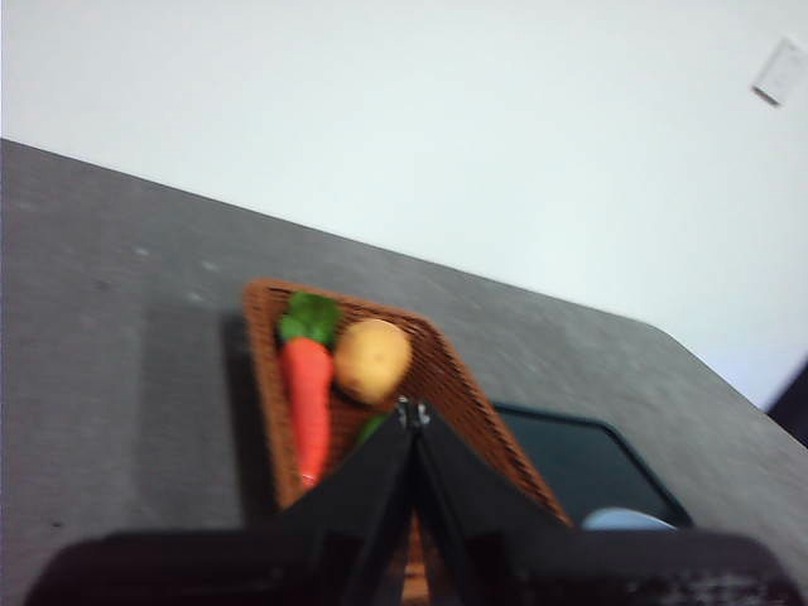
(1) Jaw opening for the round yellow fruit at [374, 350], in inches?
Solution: About 2.4 in
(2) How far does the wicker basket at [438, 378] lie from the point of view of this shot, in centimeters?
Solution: About 51.6 cm
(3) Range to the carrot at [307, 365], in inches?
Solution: About 17.0 in
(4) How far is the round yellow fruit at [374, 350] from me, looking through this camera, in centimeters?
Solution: About 46.1 cm
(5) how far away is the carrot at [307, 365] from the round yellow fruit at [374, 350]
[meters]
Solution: About 0.057 m
